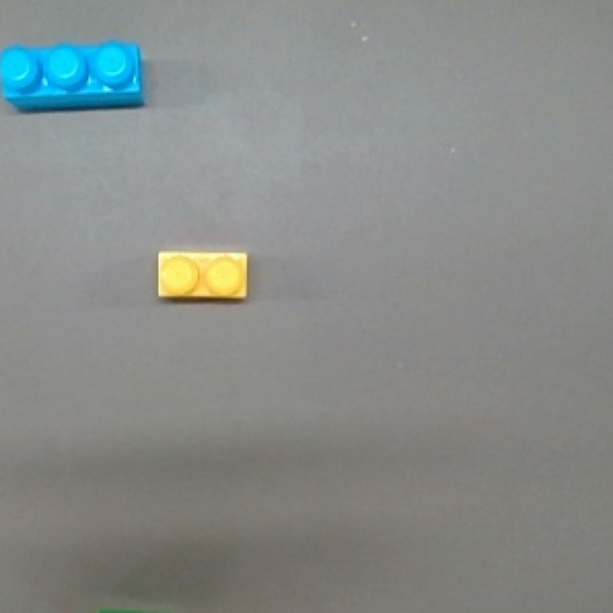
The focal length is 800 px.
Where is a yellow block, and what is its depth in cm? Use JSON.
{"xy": [188, 274], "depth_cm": 55.3}
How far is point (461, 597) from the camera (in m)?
0.636
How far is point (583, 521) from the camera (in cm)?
62.3
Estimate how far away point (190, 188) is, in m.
0.585
